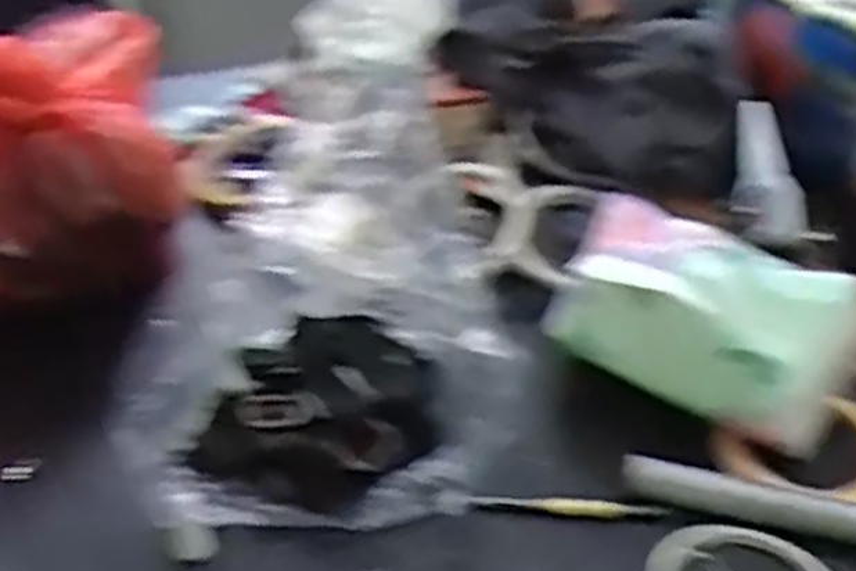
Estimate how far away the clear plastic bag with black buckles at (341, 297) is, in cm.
52.9
